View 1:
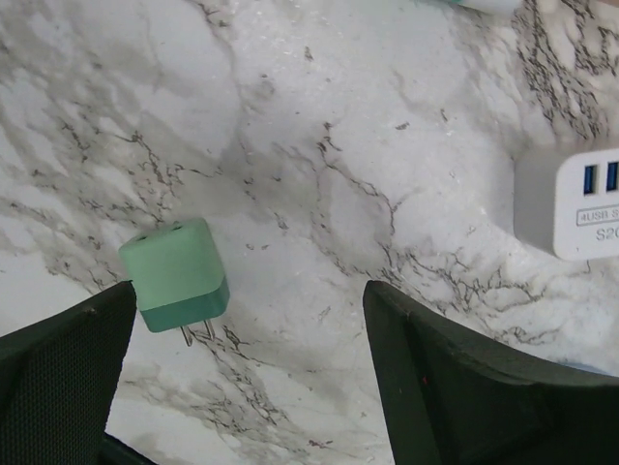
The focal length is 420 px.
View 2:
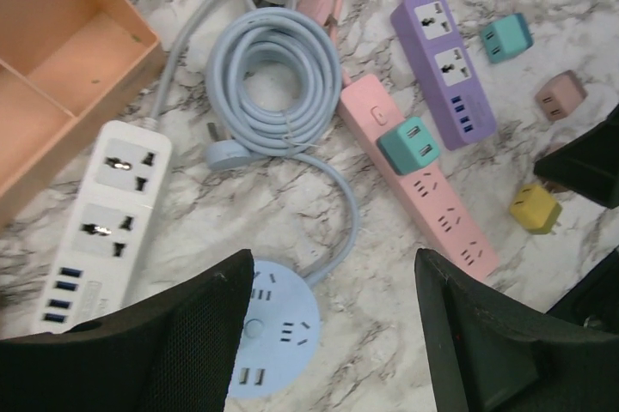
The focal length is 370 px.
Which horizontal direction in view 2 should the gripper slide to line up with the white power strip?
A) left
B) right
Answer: A
